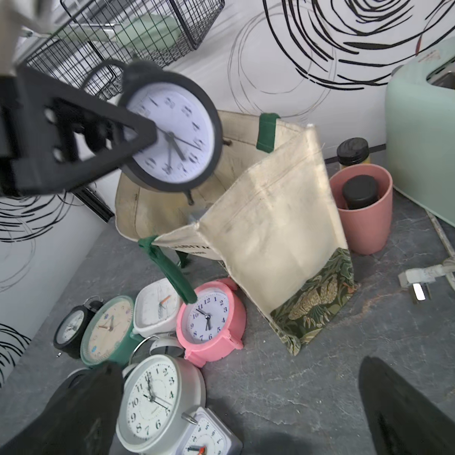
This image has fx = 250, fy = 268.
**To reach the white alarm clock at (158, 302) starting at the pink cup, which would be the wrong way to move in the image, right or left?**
right

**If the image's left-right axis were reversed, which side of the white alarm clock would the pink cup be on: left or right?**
left

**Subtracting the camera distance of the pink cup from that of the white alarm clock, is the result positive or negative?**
positive

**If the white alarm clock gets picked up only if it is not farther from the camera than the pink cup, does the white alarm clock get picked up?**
no

